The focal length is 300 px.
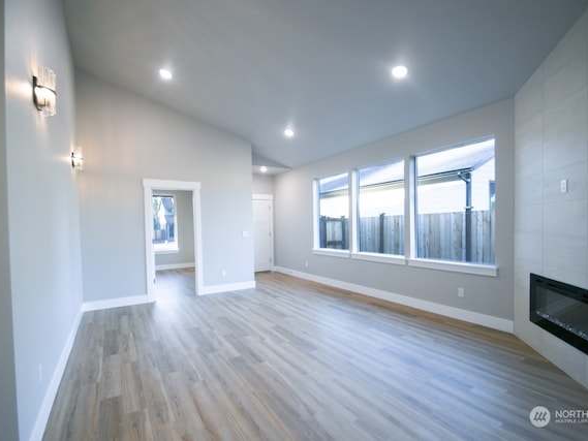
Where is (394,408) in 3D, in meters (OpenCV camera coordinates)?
(0.74, 1.39, 2.16)

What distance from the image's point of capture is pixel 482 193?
3.86m

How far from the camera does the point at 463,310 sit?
392 centimetres

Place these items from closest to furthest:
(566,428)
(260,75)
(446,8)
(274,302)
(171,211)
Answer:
(566,428)
(446,8)
(260,75)
(274,302)
(171,211)

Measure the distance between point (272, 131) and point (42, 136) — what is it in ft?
12.3

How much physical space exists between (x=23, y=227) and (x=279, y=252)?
6.43m

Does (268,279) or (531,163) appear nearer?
(531,163)

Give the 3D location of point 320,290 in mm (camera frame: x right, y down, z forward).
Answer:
(545, 1405, 5895)

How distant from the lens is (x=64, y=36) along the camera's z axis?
12.1 feet

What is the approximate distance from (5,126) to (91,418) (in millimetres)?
2044

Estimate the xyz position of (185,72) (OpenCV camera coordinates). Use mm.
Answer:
(-1559, -2132, 4301)

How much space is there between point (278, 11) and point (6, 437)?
369 centimetres

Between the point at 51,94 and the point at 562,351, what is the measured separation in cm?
479

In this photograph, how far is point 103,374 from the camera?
2.85 m

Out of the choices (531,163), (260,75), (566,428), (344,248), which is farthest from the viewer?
(344,248)

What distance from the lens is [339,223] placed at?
6.40m

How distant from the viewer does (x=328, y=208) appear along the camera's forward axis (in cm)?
670

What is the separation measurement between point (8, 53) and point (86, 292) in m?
4.32

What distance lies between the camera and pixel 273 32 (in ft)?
10.4

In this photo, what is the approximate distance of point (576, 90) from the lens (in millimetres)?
2460

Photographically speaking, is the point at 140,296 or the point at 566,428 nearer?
the point at 566,428

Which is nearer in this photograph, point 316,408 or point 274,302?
point 316,408

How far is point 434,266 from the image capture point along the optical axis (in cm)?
426
